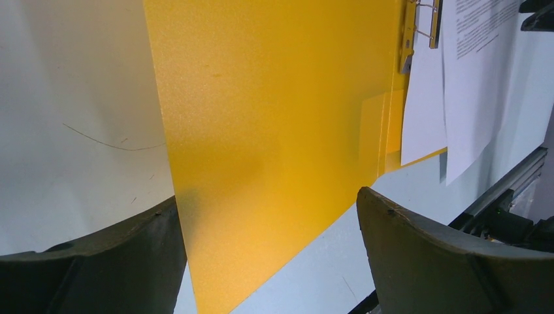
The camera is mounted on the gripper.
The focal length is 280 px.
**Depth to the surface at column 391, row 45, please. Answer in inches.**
11 in.

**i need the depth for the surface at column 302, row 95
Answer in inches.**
8 in.

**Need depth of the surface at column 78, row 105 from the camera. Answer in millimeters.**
148 mm.

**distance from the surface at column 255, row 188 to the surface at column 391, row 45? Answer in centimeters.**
19 cm.

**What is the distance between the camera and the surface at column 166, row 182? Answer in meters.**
0.19 m.

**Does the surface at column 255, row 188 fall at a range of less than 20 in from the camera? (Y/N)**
Y.

